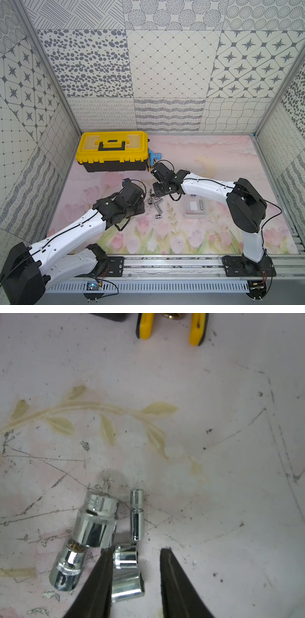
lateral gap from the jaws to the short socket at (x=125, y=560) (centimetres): left: 0.8
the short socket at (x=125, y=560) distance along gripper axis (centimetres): 2.3
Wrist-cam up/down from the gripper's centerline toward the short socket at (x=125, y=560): down
